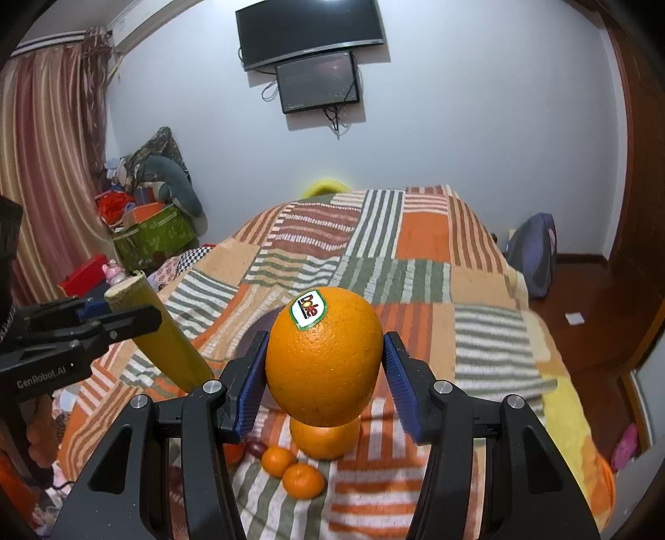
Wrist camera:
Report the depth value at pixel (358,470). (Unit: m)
0.188
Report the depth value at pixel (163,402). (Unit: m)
0.068
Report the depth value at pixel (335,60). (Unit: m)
0.897
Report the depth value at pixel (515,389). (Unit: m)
0.221
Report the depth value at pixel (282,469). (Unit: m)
0.187
